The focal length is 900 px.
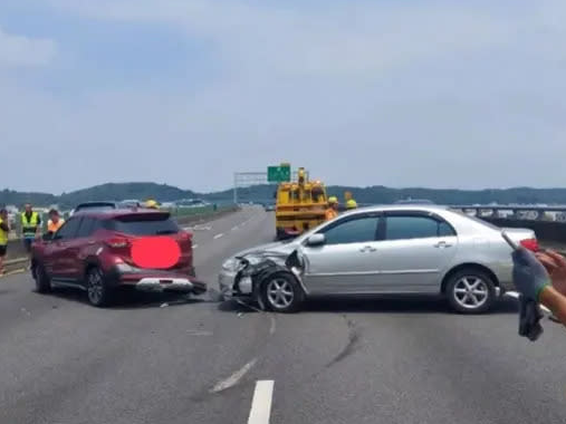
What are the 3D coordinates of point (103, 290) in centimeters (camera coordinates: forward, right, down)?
(1500, -301, 132)

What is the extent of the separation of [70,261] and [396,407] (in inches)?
392

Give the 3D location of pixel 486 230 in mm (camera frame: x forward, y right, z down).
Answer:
(13320, 2969, 271)

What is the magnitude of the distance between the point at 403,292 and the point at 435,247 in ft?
2.79

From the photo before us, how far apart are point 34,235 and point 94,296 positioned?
1058 cm

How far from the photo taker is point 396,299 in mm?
15081

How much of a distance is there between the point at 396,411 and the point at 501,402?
95cm

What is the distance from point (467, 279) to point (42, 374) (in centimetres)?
669

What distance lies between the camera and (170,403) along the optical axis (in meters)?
7.67

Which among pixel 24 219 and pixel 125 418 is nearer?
pixel 125 418

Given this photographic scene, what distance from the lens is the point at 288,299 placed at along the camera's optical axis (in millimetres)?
13534

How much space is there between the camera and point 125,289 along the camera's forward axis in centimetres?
1514

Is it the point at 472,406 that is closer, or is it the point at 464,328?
the point at 472,406

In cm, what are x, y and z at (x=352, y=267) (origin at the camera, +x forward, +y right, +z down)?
(1351, 103, 83)

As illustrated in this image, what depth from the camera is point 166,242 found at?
15.3 meters

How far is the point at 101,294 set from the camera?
15.1 m

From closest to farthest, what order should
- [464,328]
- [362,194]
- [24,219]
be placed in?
[464,328], [24,219], [362,194]

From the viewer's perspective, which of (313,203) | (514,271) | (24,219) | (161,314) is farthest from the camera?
(313,203)

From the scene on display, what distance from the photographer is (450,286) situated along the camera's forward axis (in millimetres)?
13363

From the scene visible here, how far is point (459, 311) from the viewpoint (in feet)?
43.8

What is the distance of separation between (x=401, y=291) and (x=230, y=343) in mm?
3565

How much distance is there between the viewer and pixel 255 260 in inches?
540

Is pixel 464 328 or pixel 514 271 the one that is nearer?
pixel 514 271
